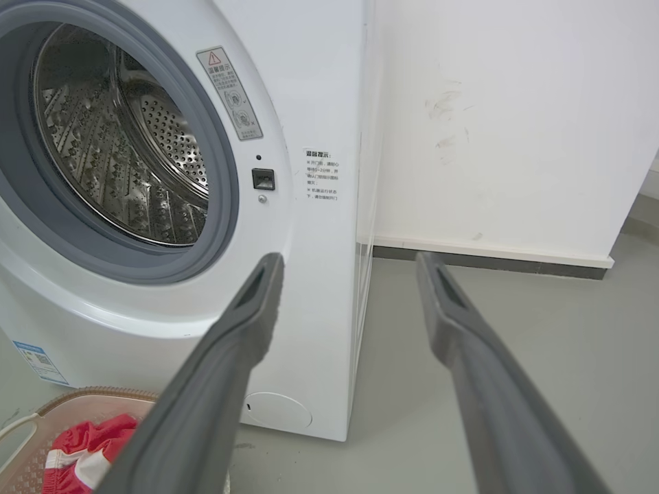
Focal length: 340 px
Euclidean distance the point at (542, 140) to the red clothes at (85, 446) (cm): 103.8
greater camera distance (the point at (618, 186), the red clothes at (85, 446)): point at (618, 186)
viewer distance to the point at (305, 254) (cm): 36.6
